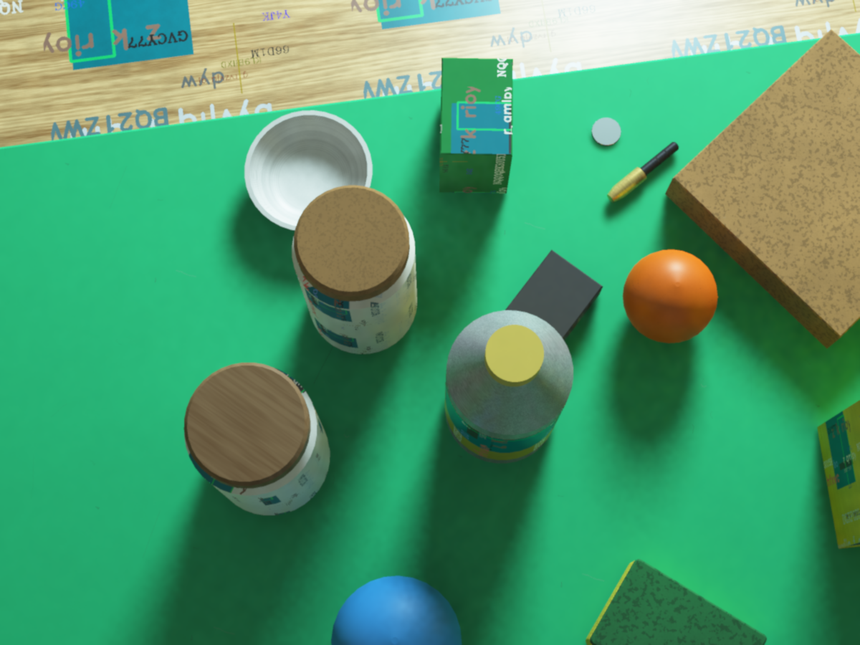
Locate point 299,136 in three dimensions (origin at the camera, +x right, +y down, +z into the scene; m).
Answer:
(-0.084, -0.119, 0.927)

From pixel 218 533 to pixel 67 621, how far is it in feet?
0.338

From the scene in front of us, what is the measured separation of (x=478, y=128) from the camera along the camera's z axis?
2.825 ft

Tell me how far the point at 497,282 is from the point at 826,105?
0.765 ft

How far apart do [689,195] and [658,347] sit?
9.6 centimetres

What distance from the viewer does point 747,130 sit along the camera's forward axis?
90.2 centimetres

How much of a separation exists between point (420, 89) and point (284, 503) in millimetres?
933

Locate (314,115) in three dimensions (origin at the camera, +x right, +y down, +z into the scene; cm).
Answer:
(-7.3, -13.1, 91.6)

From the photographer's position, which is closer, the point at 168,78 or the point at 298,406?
the point at 298,406

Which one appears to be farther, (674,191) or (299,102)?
(299,102)

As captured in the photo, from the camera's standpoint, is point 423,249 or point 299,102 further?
point 299,102

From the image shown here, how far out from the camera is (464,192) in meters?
0.925

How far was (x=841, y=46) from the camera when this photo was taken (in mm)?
915

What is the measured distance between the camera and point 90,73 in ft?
5.542

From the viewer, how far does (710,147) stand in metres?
0.899

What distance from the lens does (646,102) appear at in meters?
0.940

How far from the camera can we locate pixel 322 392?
896 millimetres
